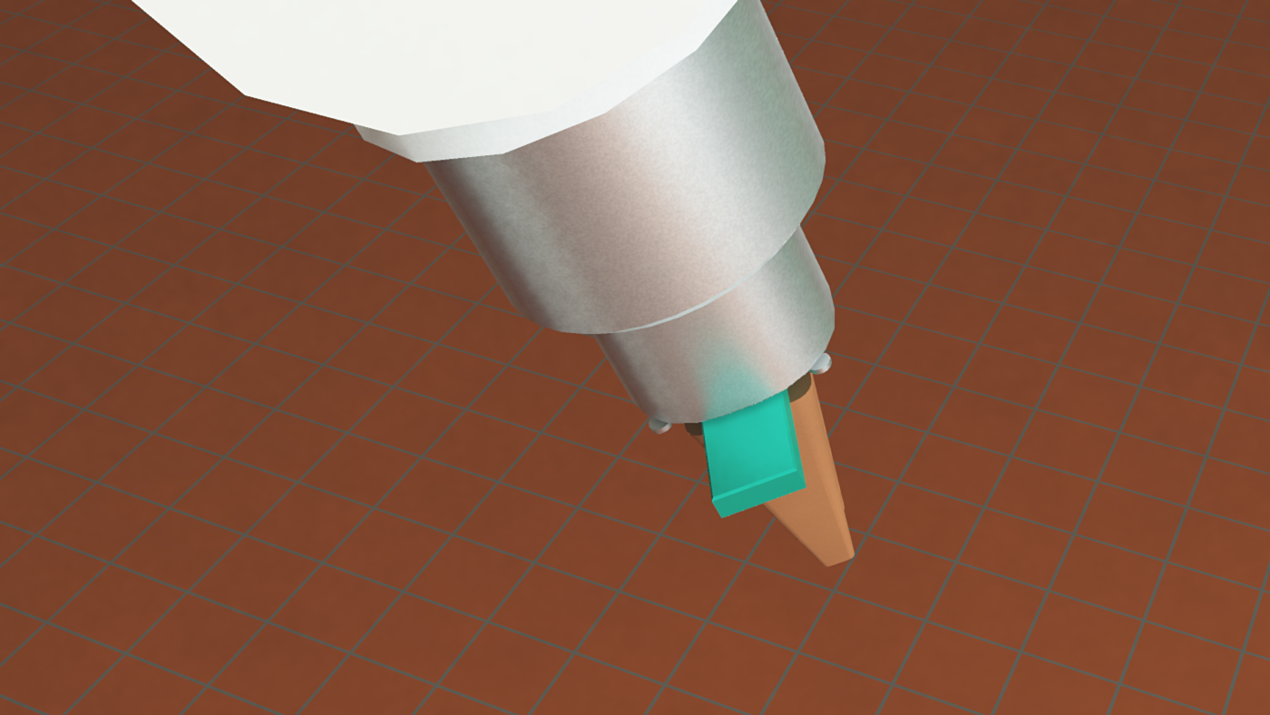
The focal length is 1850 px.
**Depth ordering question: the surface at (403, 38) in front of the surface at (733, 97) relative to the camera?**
Yes

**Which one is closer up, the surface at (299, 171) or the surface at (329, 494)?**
The surface at (329, 494)

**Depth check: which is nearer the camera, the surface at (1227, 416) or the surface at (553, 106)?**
The surface at (553, 106)

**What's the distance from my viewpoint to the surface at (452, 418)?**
1057 millimetres

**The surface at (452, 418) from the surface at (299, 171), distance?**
309 millimetres

